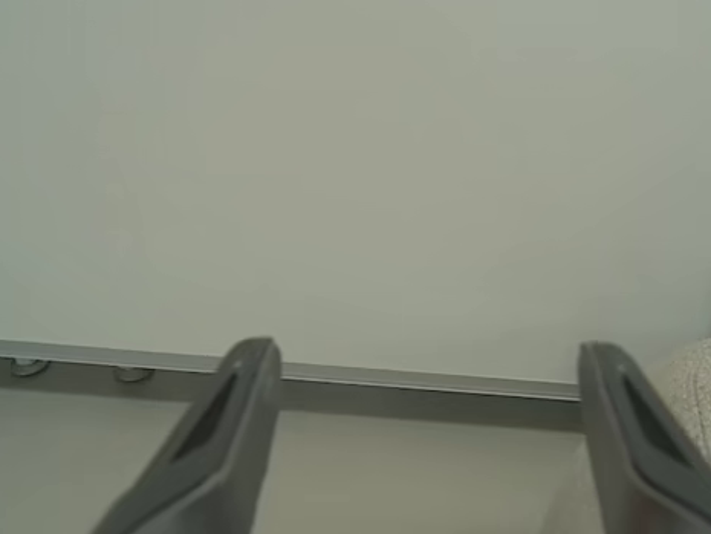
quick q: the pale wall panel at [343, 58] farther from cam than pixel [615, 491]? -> Yep.
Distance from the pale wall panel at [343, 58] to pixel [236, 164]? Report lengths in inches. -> It comes to 4.6 inches.
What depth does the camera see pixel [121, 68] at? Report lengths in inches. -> The camera is 21.3 inches from pixel [121, 68].
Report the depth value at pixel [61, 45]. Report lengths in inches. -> Around 21.1 inches.
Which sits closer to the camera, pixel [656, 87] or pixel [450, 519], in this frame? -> Pixel [656, 87] sits closer.
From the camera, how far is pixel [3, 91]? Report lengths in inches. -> Pixel [3, 91] sits about 22.0 inches away.
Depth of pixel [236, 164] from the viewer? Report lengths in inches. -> Somewhere near 22.5 inches.
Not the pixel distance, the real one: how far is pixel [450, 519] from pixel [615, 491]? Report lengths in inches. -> Best guess: 22.6 inches.
